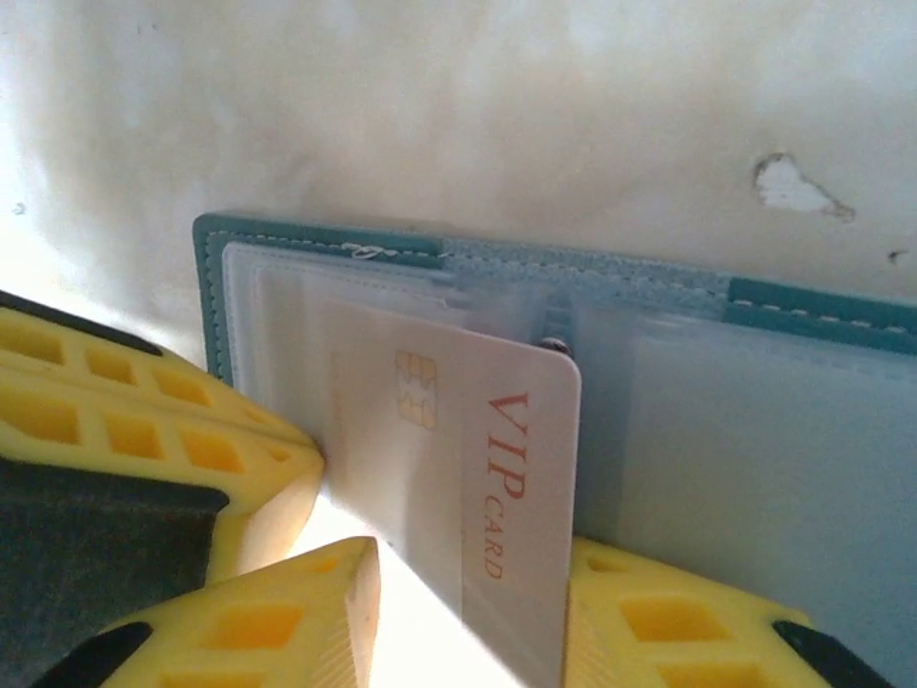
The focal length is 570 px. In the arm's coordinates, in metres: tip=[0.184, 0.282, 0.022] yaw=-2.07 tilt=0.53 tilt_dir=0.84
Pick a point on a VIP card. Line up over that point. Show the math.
VIP card: pixel (459, 430)
Spot straight below the gripper: (462, 563)
Gap right in the image ≈ 0.001 m
Gap up in the image ≈ 0.026 m
Image right, in the arm's axes = (cos(yaw), sin(yaw)) = (cos(-2.07), sin(-2.07)) = (-0.479, -0.878)
Image up, in the arm's axes = (-sin(yaw), cos(yaw)) = (0.878, -0.479)
Move = gap right · image right + gap up · image up = 0.001 · (-0.479, -0.878) + 0.026 · (0.878, -0.479) = (0.022, -0.013) m
New position = tip + move = (0.184, 0.282) + (0.022, -0.013) = (0.206, 0.269) m
Length of the move = √(0.022² + (-0.013)²) = 0.026 m
Lined up before the move (within 0.02 m)? 0.026 ≥ 0.02, so no
